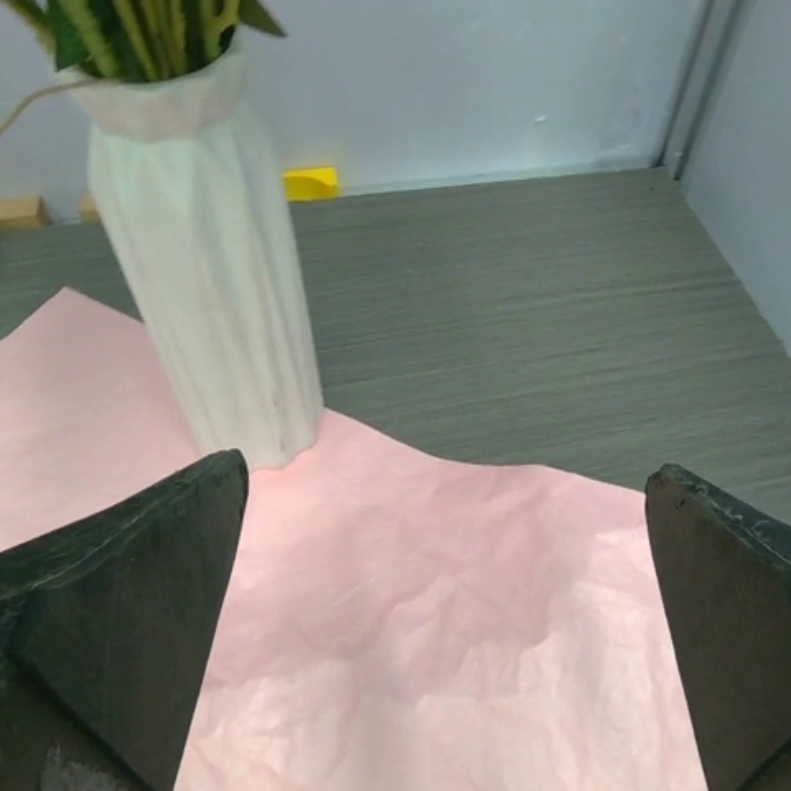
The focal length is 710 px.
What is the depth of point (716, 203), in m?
0.605
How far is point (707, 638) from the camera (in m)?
0.114
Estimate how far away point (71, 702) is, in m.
0.085
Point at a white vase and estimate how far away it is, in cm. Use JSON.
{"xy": [182, 160], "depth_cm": 26.6}
